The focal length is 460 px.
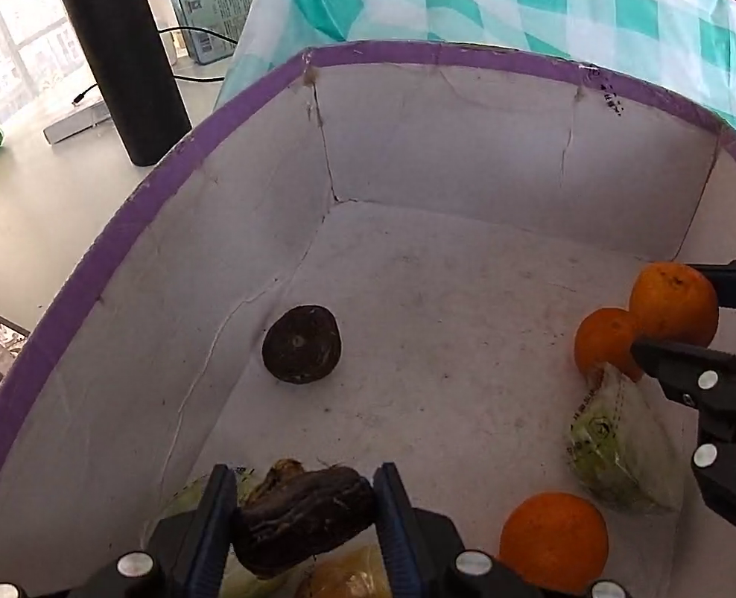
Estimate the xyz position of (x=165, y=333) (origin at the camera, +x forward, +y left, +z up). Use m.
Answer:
(0.183, 0.087, -0.013)

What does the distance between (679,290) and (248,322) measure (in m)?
0.209

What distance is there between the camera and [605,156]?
24.1 centimetres

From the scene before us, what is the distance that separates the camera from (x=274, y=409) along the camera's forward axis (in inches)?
8.87

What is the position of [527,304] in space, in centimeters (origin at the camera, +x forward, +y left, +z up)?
(25.5, -9.2, -0.1)

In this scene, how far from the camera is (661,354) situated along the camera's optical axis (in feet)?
0.460

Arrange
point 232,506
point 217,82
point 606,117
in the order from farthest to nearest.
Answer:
point 217,82 → point 606,117 → point 232,506

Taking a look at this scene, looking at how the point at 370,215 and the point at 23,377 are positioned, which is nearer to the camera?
the point at 23,377

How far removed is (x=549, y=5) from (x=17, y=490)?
597 millimetres

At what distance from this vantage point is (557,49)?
0.409 m

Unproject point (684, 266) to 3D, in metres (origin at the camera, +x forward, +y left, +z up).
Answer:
(0.147, -0.123, 0.017)

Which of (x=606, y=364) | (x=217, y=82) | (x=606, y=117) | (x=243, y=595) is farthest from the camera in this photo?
(x=217, y=82)

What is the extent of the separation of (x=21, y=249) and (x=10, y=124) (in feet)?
1.800

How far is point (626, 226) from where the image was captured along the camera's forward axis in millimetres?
262

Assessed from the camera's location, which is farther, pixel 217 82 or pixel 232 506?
pixel 217 82

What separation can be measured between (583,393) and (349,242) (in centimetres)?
17.0

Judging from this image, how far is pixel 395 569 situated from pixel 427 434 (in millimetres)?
128

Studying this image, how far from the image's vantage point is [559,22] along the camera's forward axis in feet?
1.360

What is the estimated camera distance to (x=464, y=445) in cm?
20.5

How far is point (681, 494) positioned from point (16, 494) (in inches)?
9.88

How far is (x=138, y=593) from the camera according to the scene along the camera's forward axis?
0.194 ft

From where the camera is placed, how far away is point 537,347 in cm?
23.6

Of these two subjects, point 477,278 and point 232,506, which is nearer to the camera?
point 232,506
